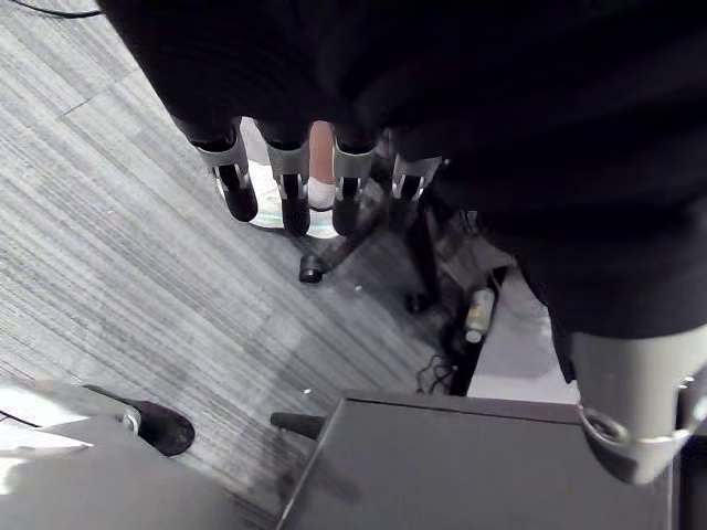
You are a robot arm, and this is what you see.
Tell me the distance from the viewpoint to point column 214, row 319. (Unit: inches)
About 24.5 in
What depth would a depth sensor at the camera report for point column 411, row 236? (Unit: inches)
About 34.0 in
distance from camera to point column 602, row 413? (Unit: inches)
About 3.1 in
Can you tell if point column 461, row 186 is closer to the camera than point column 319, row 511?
Yes
